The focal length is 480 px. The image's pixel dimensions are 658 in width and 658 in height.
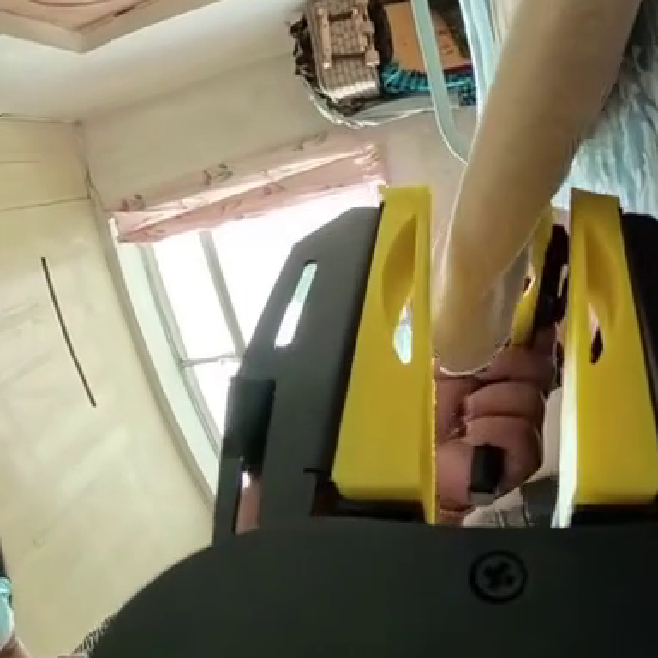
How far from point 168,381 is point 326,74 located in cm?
270.8

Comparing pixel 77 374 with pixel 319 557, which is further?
pixel 77 374

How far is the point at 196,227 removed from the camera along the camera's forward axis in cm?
315.7

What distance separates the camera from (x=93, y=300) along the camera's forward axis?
3.373 m

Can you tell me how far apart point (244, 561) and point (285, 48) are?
2.960 m

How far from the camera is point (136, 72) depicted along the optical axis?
245.3 centimetres

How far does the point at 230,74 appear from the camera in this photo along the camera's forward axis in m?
2.745

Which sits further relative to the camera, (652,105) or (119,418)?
(119,418)

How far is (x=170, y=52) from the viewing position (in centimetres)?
224.7

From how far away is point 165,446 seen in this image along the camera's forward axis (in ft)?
12.322

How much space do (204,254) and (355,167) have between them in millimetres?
1339

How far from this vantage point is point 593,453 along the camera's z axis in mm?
62

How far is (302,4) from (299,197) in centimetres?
116.7

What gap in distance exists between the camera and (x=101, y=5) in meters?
1.719

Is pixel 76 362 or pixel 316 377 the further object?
pixel 76 362

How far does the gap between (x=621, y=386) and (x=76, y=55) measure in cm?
264.6

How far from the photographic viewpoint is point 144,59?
89.35 inches

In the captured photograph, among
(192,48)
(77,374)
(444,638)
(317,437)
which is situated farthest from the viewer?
(77,374)

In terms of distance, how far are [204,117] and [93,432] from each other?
213.6 cm

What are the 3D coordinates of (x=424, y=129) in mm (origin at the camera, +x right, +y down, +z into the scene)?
(506, -1130, 2550)

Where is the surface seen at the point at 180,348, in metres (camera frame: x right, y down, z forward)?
(-1.179, 0.183, 3.897)

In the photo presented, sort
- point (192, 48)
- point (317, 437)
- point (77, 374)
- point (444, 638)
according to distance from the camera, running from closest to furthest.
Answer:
point (444, 638)
point (317, 437)
point (192, 48)
point (77, 374)

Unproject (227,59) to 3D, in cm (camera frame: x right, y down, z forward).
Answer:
(-68.1, -148.9, 254.8)
